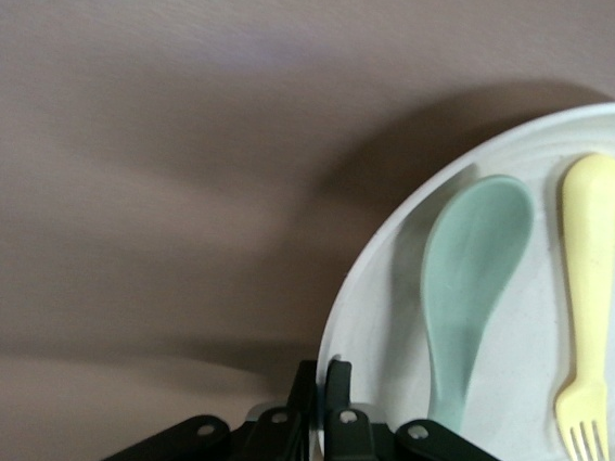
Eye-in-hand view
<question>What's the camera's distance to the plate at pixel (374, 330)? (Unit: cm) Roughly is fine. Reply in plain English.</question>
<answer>The camera is separated from the plate at pixel (374, 330) by 15 centimeters.</answer>
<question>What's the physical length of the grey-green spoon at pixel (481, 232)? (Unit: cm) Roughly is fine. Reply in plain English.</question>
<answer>Based on the photo, the length of the grey-green spoon at pixel (481, 232) is estimated at 7 centimeters.</answer>
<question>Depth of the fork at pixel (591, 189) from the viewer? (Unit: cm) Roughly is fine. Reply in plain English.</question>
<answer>The fork at pixel (591, 189) is at a depth of 14 centimeters.</answer>
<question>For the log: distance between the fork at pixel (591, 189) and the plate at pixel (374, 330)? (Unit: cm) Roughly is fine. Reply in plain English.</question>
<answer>The plate at pixel (374, 330) lies at a distance from the fork at pixel (591, 189) of about 9 centimeters.</answer>
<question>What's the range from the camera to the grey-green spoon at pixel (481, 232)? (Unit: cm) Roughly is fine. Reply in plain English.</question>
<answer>The camera is separated from the grey-green spoon at pixel (481, 232) by 14 centimeters.</answer>
